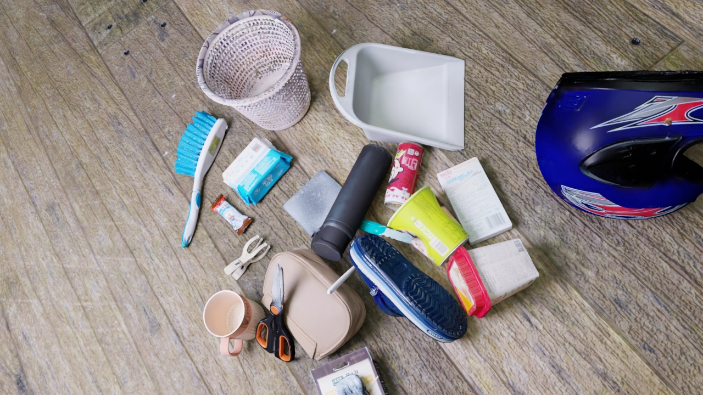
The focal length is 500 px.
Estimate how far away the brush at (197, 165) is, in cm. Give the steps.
Opposite edges: (223, 118), (182, 247)
Physical size across the view: about 30.6 cm
Apparent size = sqrt((223 - 182)^2 + (247 - 118)^2) = 135 px
Depth = focal length * physical size / apparent size = 500 * 30.6 / 135 = 113.3 cm
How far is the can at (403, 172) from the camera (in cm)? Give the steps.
Opposite edges: (412, 142), (394, 210)
Physical size across the view: about 14.0 cm
Apparent size = sqrt((412 - 394)^2 + (210 - 142)^2) = 70 px
Depth = focal length * physical size / apparent size = 500 * 14.0 / 70 = 100.0 cm
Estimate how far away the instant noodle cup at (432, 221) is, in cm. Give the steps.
Opposite edges: (405, 202), (452, 252)
Physical size across the view: about 12.9 cm
Apparent size = sqrt((452 - 405)^2 + (252 - 202)^2) = 69 px
Depth = focal length * physical size / apparent size = 500 * 12.9 / 69 = 93.5 cm
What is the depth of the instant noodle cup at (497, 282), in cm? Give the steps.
Opposite edges: (453, 289), (527, 250)
Physical size across the view: about 14.5 cm
Apparent size = sqrt((527 - 453)^2 + (289 - 250)^2) = 84 px
Depth = focal length * physical size / apparent size = 500 * 14.5 / 84 = 86.3 cm
